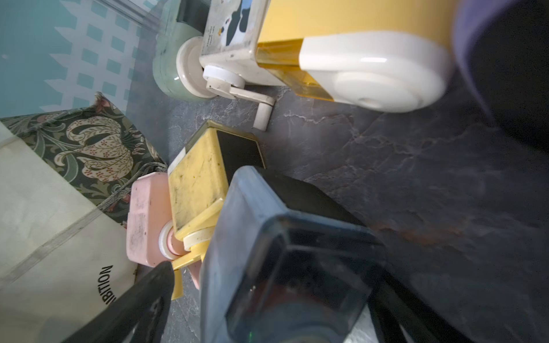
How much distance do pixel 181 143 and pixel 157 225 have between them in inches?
4.82

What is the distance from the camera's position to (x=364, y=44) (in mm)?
71

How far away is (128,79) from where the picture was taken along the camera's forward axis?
1.834ft

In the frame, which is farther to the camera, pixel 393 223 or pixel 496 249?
pixel 393 223

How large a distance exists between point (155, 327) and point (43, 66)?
68.8 centimetres

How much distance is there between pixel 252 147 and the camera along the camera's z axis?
0.15m

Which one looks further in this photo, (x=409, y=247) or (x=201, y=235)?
(x=201, y=235)

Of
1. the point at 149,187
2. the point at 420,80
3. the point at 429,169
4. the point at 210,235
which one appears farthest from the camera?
the point at 149,187

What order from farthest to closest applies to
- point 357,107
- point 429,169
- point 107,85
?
point 107,85, point 357,107, point 429,169

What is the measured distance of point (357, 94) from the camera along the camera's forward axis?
8.9 centimetres

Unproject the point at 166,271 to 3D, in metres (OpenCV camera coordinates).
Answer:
(-0.050, 0.043, 0.089)

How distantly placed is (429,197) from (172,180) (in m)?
0.17

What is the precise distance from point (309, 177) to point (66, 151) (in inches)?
11.07

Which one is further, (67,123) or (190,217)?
(67,123)

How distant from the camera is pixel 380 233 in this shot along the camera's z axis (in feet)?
0.33

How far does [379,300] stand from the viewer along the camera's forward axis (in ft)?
0.28

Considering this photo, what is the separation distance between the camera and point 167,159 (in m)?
0.29

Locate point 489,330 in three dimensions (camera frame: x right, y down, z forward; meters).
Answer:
(0.080, 0.055, 0.076)

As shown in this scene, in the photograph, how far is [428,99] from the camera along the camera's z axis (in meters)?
0.08

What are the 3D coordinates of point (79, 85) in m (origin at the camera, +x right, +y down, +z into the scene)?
(-0.514, -0.212, 0.492)

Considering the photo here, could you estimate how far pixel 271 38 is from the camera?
99mm

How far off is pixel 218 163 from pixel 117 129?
0.736ft

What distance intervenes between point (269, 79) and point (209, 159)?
0.07m
